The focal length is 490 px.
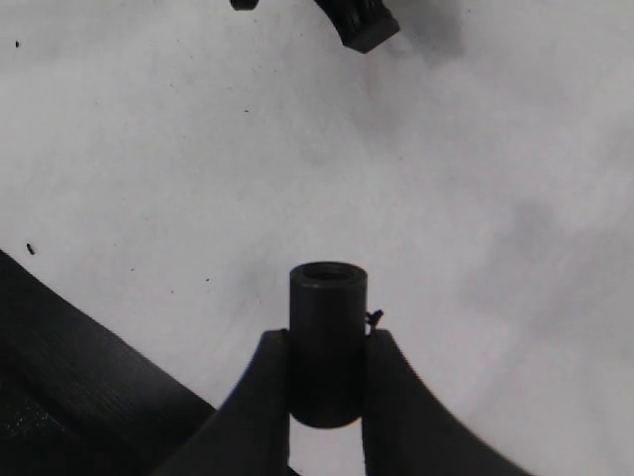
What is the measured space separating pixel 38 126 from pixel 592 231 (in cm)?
35.2

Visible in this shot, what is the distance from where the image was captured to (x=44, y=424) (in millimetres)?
319

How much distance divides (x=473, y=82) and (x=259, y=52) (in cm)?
13.3

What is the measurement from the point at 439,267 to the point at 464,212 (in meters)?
0.035

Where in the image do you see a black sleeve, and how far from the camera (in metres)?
(326, 297), 0.104 metres

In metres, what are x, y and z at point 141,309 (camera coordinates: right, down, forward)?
(-0.115, 0.059, 0.312)

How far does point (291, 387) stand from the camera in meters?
0.091

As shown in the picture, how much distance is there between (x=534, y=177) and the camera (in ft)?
0.928

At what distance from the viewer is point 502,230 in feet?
0.932

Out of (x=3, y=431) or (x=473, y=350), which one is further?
(x=3, y=431)

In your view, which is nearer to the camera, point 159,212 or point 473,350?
point 473,350

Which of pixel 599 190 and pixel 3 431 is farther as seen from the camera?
pixel 3 431

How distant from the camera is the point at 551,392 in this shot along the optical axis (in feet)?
0.909

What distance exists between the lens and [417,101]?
0.294 metres

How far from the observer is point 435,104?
0.293 metres

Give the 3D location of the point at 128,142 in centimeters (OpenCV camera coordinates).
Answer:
(-12.6, -4.8, 31.8)

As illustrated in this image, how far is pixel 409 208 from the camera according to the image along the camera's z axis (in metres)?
0.292
